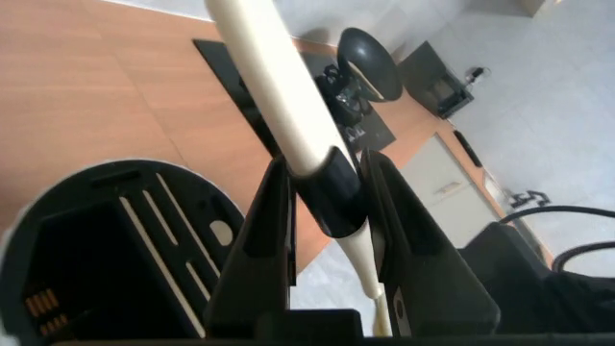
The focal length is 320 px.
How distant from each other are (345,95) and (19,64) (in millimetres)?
632

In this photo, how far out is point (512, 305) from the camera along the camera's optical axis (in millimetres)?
151

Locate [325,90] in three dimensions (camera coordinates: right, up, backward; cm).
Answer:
(4.6, 22.4, -81.6)

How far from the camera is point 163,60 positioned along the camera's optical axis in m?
0.564

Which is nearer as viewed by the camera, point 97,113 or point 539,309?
point 539,309

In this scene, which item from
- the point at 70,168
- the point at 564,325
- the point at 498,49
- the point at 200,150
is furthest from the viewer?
the point at 498,49

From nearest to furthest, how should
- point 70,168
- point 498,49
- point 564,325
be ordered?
point 564,325
point 70,168
point 498,49

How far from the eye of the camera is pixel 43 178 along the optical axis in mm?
331

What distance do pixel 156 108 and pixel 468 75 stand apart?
1.545 metres

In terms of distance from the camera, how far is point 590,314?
0.134m

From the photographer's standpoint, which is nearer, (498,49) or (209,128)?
(209,128)

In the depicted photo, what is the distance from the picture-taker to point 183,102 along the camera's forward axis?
543 mm

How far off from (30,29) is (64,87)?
0.095 metres

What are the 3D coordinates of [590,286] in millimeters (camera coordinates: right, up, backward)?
(131, -51, -142)

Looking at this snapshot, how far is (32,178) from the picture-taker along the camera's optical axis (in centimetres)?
32.3

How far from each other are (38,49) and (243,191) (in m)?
0.335

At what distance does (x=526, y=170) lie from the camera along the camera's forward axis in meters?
1.606

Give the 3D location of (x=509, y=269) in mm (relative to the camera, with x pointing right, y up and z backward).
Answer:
(103, -48, -158)

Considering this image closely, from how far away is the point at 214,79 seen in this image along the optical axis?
0.643 metres

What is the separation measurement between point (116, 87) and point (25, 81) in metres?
0.108

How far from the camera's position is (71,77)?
41.4cm

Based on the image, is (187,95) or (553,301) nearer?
(553,301)

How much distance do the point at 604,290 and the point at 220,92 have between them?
0.625 m
